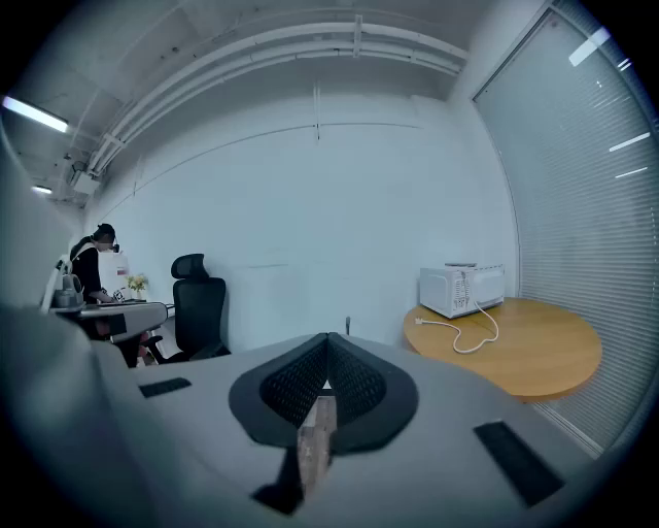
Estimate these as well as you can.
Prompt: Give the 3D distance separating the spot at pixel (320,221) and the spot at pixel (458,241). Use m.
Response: About 1.014 meters apart.

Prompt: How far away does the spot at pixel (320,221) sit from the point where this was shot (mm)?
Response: Around 980 millimeters.

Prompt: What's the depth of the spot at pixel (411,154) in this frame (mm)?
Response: 957 millimeters or so.

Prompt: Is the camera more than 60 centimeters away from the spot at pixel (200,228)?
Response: Yes.

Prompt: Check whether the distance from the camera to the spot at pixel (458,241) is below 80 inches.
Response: Yes.

